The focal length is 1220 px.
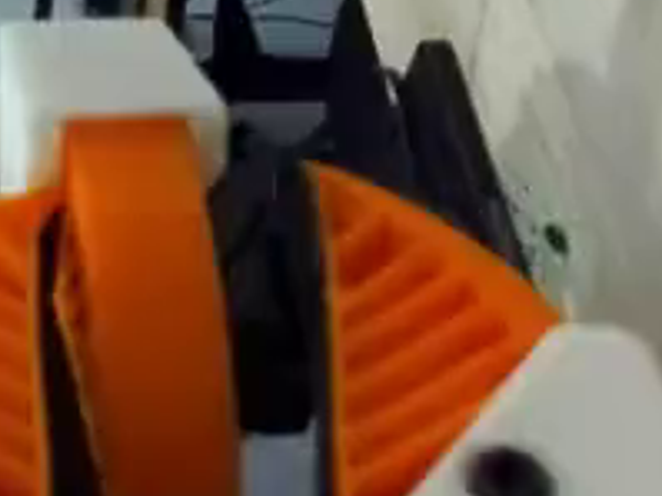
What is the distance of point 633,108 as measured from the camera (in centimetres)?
36.3

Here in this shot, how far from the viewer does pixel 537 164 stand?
42.3 centimetres

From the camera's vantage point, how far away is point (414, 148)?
19.42 inches

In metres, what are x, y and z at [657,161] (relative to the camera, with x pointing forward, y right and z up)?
(0.354, 0.090, 0.025)

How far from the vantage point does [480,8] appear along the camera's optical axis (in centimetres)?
45.9

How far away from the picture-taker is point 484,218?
44.2cm

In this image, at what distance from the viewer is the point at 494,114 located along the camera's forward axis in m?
0.452

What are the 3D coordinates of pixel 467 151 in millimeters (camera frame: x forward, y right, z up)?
(457, 49, 36)

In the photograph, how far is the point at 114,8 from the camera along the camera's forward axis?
7.110 feet

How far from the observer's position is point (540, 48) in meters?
0.414

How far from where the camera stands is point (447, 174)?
1.531 ft
